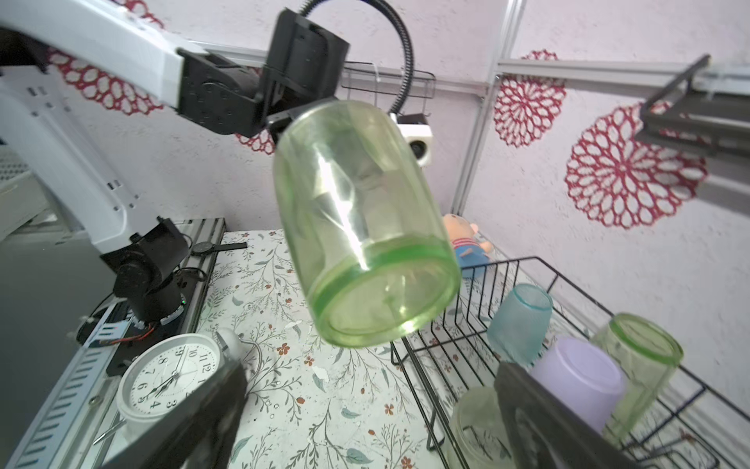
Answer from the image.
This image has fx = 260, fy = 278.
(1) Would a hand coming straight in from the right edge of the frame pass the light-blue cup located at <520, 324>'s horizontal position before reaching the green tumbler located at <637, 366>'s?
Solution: No.
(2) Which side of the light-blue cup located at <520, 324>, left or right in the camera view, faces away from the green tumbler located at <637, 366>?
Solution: Left.
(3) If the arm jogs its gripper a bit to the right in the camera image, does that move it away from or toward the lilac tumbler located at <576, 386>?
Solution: Toward.
